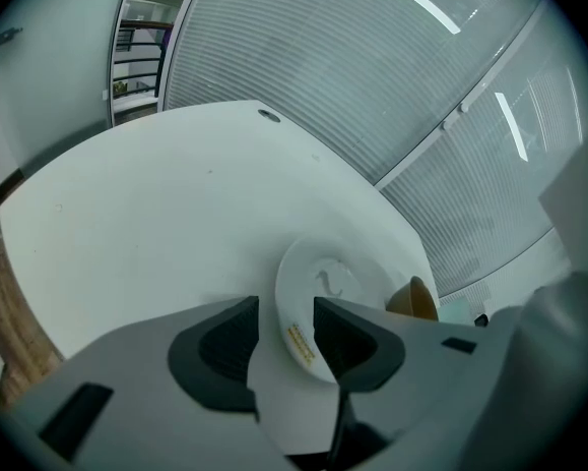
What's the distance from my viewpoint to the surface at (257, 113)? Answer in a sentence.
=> In camera coordinates, the surface at (257, 113) has a depth of 12.9 in.
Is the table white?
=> Yes, the table is white.
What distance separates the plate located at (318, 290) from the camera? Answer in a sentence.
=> By my estimate, the plate located at (318, 290) is 6.2 in from the camera.
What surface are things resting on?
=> A white tabletop.
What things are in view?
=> A table, a plate, a brown cup-like object, gripper fingers and ribbed translucent panels.
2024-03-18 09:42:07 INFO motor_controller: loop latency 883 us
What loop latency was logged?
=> The logged loop latency was 883 us.
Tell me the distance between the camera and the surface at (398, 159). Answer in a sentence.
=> Looking through the camera, the surface at (398, 159) is about 18.9 in away.
